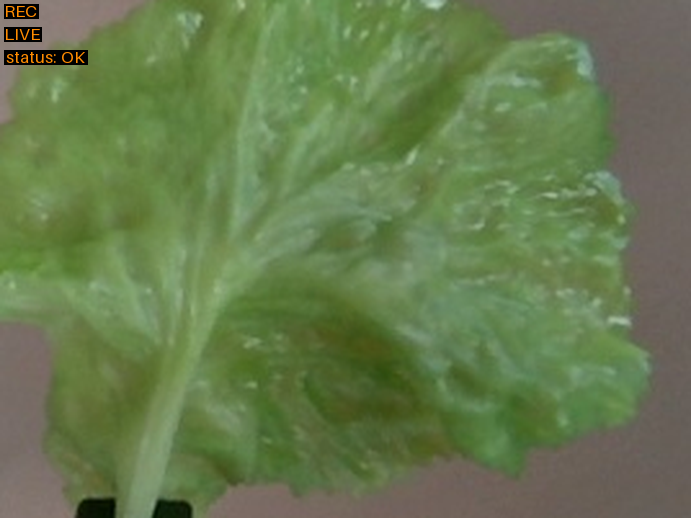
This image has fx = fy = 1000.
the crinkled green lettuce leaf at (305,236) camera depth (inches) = 6.1
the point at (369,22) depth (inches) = 6.4
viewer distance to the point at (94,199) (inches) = 6.1
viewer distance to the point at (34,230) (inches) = 6.1
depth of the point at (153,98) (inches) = 6.2
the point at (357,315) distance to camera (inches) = 6.2
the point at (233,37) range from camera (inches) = 6.1
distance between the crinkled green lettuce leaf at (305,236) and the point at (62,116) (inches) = 1.7
